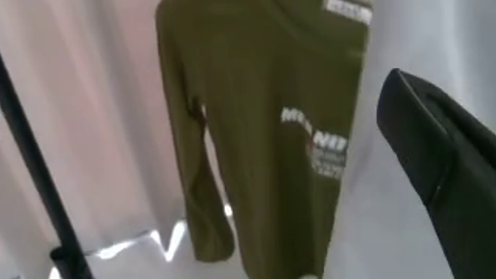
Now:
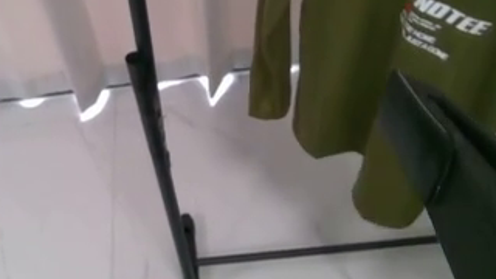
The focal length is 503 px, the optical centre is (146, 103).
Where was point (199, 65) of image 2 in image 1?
[146, 221]
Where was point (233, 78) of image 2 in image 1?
[183, 226]
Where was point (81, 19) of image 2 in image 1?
[16, 200]
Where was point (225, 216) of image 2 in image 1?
out of view
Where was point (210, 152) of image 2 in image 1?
out of view
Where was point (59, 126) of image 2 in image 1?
out of view
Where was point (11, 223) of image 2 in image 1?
out of view
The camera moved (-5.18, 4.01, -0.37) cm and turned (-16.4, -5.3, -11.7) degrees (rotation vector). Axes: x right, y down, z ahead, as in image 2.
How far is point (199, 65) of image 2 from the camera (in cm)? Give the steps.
Same point in image 1: (146, 221)
Lens distortion: small
Corrected for the turn = (146, 221) rotated by (16.4, 5.3, 11.7) degrees = (183, 78)
Shift in x = 183 − 199 = -16 px
Pixels from centre = 183 − 146 = 37 px
Depth = (focal length × move right − pixels from centre × move ahead) ÷ shift = (503 × (-5.18) − 37 × (-0.37)) ÷ (-16) = (-2605.54 − (-13.69)) ÷ (-16) = -2591.85 ÷ (-16) = 162.0 cm
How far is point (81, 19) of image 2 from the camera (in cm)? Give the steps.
Same point in image 1: (16, 200)
Lens distortion: small
Corrected for the turn = (16, 200) rotated by (16.4, 5.3, 11.7) degrees = (63, 32)
Shift in x = 63 − 81 = -18 px
Pixels from centre = 63 − 146 = -83 px
Depth = (focal length × move right − pixels from centre × move ahead) ÷ shift = (503 × (-5.18) − (-83) × (-0.37)) ÷ (-18) = (-2605.54 − 30.71) ÷ (-18) = -2636.25 ÷ (-18) = 146.5 cm
